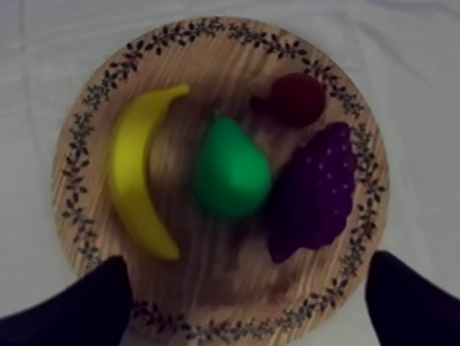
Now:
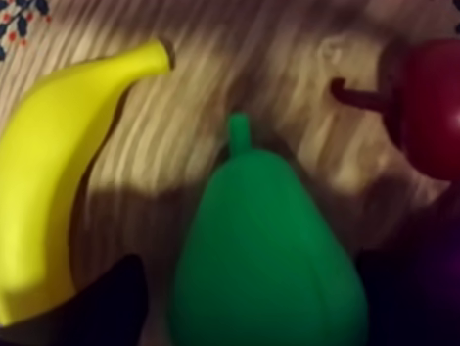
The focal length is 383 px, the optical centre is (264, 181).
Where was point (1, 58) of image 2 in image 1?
[114, 87]
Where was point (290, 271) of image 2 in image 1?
[237, 143]
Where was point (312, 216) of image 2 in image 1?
[244, 133]
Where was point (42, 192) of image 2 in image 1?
[144, 132]
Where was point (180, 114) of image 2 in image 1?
[193, 112]
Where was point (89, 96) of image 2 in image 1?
[162, 101]
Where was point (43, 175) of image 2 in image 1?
[145, 126]
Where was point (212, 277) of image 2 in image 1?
[212, 150]
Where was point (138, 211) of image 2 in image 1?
[175, 152]
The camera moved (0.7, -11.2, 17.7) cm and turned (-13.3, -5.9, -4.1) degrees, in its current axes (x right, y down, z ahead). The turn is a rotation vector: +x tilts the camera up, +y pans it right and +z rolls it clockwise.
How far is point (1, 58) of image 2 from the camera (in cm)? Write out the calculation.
Match in image 1: (114, 87)
Lens distortion: too large to triangulate
Estimated depth ≈ 11.0 cm
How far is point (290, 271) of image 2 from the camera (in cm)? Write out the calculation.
Match in image 1: (237, 143)
Lens distortion: small
Corrected for the turn = (237, 143) rotated by (13.3, 5.9, 4.1) degrees = (282, 49)
Shift in y = 49 − 271 = -222 px
Pixels from centre = 49 − 181 = -132 px
Depth = (focal length × move down − pixels from centre × move ahead) ÷ shift = (383 × (-11.2) − (-132) × 17.7) ÷ (-222) = (-4289.6 − (-2336.4)) ÷ (-222) = -1953.2 ÷ (-222) = 8.8 cm
